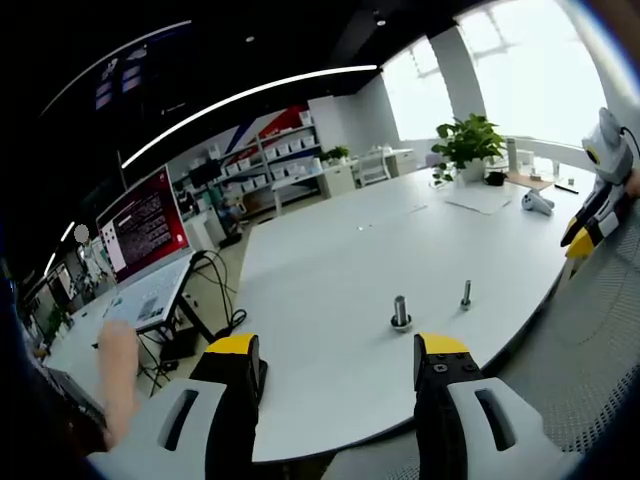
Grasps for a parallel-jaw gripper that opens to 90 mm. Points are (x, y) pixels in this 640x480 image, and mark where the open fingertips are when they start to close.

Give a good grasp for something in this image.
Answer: [[389, 313], [413, 313]]

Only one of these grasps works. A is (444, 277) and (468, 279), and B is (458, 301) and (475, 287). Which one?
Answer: B

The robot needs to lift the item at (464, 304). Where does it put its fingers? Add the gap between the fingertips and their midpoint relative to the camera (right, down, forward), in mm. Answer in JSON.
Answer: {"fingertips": [[453, 292], [479, 295]], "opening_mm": 50, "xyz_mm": [235, 90, 307]}

